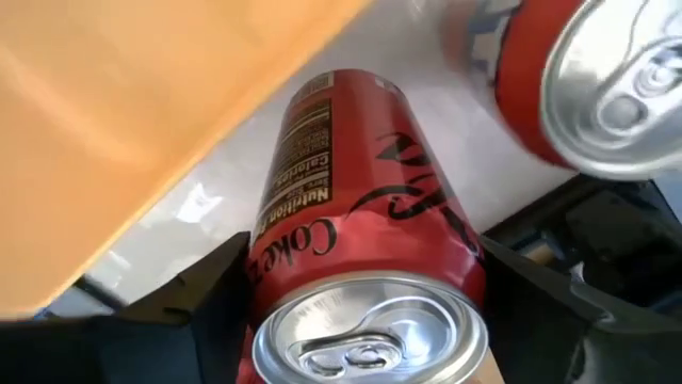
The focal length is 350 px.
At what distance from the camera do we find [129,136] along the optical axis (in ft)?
0.79

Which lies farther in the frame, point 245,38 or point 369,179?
point 245,38

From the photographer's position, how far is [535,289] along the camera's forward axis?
72mm

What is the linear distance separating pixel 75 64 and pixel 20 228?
0.378 feet

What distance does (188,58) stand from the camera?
0.701 ft

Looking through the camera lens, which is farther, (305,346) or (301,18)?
(301,18)

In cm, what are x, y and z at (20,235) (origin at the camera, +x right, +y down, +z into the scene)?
(-15.5, 2.0, 16.6)

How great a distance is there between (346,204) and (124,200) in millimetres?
185

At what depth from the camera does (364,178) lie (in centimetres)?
8.3

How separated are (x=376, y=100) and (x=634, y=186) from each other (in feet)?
0.54

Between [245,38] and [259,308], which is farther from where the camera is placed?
[245,38]

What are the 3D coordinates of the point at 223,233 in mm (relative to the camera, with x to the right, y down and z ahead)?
(-95, 31, 279)

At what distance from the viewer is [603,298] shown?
0.07 meters

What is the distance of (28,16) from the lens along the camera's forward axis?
212 millimetres

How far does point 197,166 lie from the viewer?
25.1 centimetres

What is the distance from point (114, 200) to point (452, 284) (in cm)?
20.6

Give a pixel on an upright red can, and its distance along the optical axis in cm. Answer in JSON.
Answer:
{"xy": [362, 278], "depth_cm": 6.9}

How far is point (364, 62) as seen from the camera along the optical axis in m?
0.21
